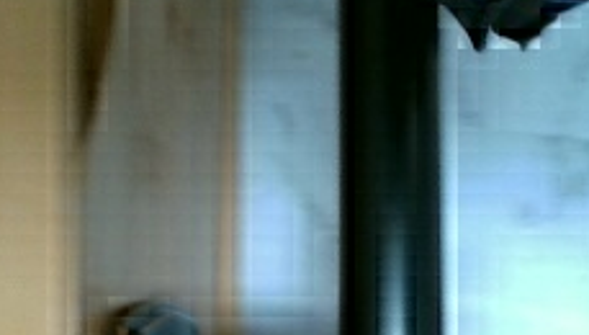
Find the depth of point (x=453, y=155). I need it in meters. 0.223 m
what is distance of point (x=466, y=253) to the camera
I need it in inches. 8.6 in
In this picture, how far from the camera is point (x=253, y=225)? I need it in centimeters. 22.9 cm
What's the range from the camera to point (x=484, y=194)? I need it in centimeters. 22.0 cm
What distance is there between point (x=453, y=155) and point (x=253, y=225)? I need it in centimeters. 6.1 cm
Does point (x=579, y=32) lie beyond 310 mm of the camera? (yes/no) no
